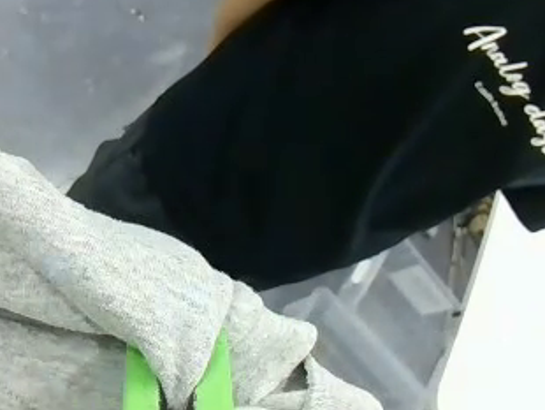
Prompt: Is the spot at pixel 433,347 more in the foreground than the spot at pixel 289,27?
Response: No

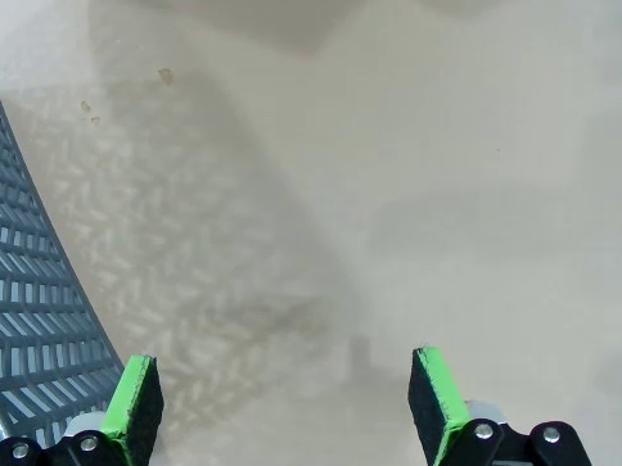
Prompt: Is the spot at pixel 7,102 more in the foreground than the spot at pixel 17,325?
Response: No

